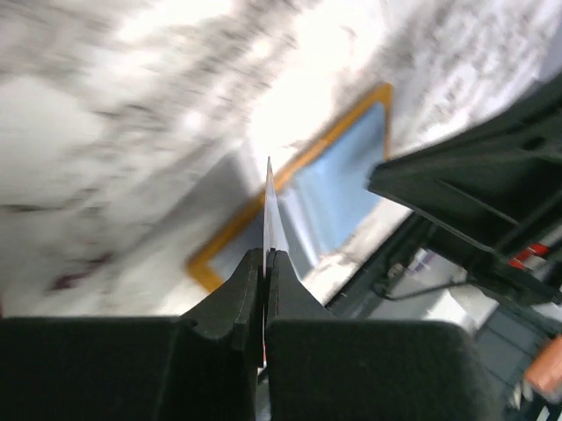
Do you think the point at x=525, y=199 or the point at x=409, y=39 is closer to the camera? Answer: The point at x=525, y=199 is closer to the camera.
Of the two, the point at x=415, y=154 and the point at x=234, y=164, which is closest to the camera? Answer: Pretty sure it's the point at x=234, y=164.
Estimate the distance between the camera and the point at x=534, y=59. No need to be exact. Answer: Its depth is about 443 mm.
please estimate depth for the point at x=457, y=149
No need to be exact. Answer: Close to 176 mm.
What depth would a depth sensor at the camera report for the point at x=315, y=304? No need to be exact. Answer: Roughly 88 mm from the viewpoint.
